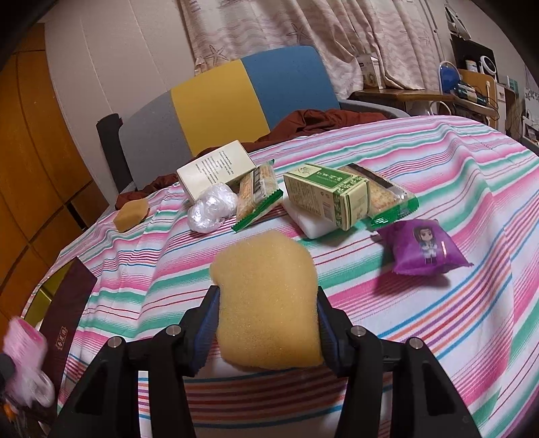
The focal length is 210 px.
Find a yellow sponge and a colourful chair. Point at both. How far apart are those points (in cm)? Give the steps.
Yellow sponge: pixel (266, 300), depth ≈ 9.2 cm
Colourful chair: pixel (216, 111), depth ≈ 79.7 cm
Offset across the image ≈ 62.7 cm
Depth offset = 79.7 − 9.2 = 70.5 cm
Total distance = √(offset across the image² + depth offset²) = √(62.7² + 70.5²) = 94.3 cm
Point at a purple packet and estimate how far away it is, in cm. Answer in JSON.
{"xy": [421, 251], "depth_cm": 9.5}
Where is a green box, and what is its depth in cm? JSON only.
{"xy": [323, 195], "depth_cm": 14.2}
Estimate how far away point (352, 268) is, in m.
0.14
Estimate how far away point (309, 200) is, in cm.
16.3
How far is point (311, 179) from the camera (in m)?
0.15
